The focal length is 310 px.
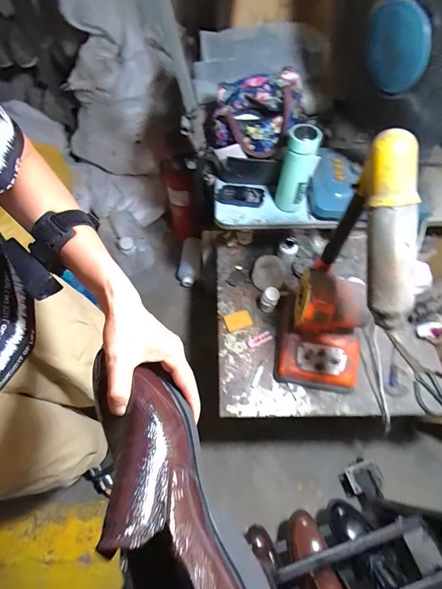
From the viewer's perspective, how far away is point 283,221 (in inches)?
30.45

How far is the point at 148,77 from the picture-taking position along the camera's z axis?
1170 mm

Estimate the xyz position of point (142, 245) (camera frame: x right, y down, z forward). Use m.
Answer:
(-0.279, -0.176, 1.103)

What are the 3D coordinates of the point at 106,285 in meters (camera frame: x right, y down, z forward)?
(-0.112, -0.009, 0.305)

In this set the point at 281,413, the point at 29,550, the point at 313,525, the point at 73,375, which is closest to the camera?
the point at 73,375

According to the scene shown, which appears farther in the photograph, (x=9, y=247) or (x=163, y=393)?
(x=9, y=247)

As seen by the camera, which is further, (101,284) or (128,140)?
(128,140)

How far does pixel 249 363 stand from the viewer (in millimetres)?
798

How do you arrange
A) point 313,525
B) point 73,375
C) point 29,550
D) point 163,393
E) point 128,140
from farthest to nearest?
point 128,140
point 29,550
point 313,525
point 73,375
point 163,393

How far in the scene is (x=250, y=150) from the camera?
73.0 cm

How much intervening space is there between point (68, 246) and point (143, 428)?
0.632ft

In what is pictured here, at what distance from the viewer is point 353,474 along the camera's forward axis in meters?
0.931

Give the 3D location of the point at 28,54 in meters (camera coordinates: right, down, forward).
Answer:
(-0.737, -0.920, 1.187)

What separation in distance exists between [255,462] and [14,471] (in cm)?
76.1

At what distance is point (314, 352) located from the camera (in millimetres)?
726

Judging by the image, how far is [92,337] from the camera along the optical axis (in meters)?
0.567

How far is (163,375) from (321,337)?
1.718 ft

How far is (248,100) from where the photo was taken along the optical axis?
2.224ft

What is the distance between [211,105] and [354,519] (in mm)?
1138

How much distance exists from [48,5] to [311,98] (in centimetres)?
115.4

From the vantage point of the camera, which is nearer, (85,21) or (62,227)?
(62,227)

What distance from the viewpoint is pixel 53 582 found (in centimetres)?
89.1

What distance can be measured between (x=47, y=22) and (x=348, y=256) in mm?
1460
